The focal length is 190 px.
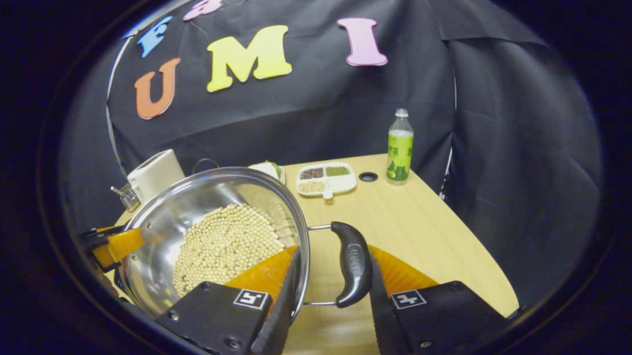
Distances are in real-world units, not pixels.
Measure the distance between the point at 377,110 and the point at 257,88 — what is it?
19.25 inches

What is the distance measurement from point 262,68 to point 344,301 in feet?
2.54

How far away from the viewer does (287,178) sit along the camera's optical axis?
1.859 feet

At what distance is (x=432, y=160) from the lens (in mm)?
761

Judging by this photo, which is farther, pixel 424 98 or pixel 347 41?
pixel 424 98

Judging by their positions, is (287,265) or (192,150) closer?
(287,265)

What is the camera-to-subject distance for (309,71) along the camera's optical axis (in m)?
0.59

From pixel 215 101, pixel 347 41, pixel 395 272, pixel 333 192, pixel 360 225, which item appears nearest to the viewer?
pixel 395 272

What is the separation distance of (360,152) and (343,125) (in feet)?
0.50

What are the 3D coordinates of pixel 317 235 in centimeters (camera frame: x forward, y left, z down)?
(33.9, -0.1, 12.8)

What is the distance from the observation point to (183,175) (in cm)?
61.5

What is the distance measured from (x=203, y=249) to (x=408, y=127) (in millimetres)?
471

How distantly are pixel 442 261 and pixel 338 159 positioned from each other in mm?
495

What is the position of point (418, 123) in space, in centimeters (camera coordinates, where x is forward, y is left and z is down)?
(66.9, -43.6, -26.9)

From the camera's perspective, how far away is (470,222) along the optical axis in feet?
1.93

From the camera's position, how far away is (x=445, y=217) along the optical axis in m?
0.31

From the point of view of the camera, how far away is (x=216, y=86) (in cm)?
56.9

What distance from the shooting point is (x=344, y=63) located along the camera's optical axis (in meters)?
0.56

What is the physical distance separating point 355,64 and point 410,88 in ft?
0.83

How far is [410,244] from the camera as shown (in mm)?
274

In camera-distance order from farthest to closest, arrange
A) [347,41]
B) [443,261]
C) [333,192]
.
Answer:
[347,41], [333,192], [443,261]

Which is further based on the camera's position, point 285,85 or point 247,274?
point 285,85

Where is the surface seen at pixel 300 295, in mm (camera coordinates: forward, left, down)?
(87, 11, 79)
